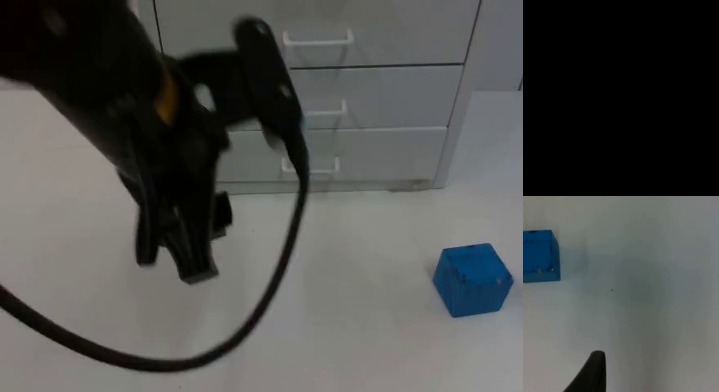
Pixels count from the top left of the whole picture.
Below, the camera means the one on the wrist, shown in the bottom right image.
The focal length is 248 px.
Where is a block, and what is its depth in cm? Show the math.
Location: (533, 256)
Edges: (532, 231), (534, 282)
Size in pixels = √((534 - 532)² + (282 - 231)²) = 51 px
Real size ≈ 6.4 cm
Distance from the camera = focal length · real size / size in pixels = 248 · 6.4 / 51 = 31.1 cm
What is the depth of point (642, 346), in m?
0.325
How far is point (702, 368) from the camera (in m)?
0.326
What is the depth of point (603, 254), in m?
0.340
